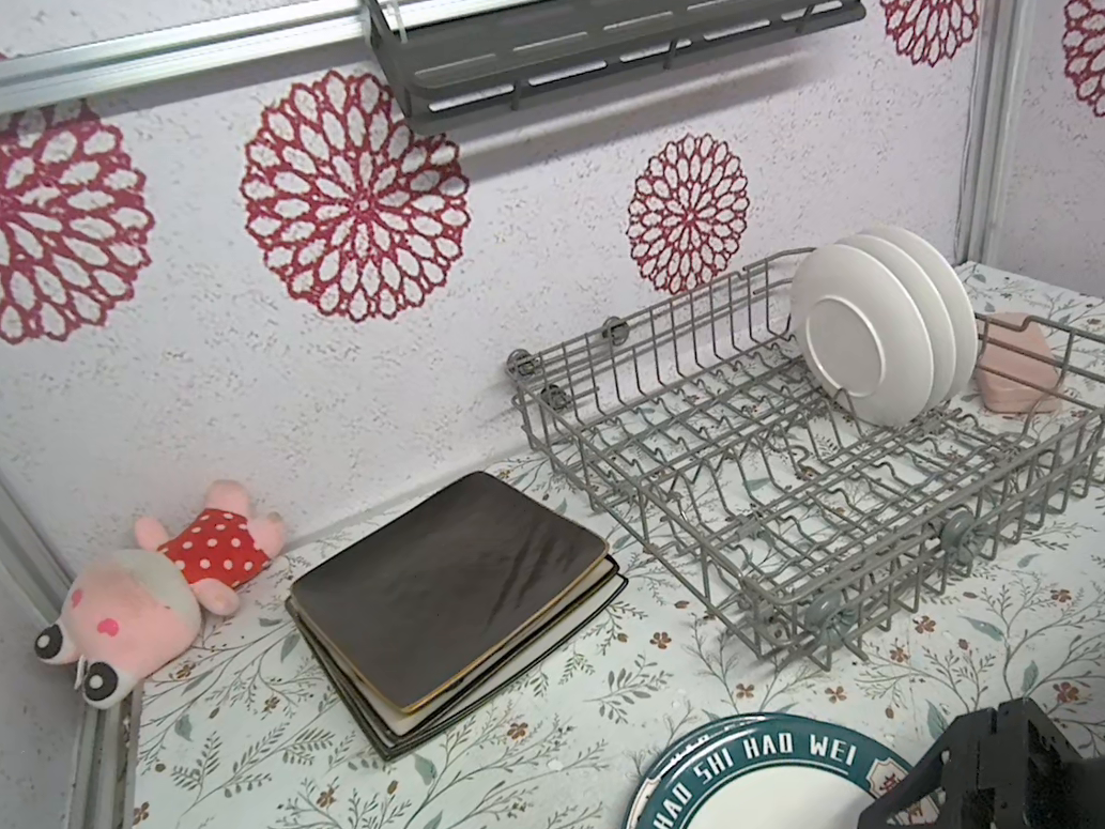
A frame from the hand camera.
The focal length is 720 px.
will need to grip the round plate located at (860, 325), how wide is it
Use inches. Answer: 4.6 in
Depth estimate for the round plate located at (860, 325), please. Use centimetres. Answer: 65.1 cm
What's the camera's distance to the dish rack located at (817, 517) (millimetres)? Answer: 649 mm
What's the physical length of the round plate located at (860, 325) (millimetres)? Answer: 173 mm
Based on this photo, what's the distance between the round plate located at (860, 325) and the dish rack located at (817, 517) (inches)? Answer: 6.6 in
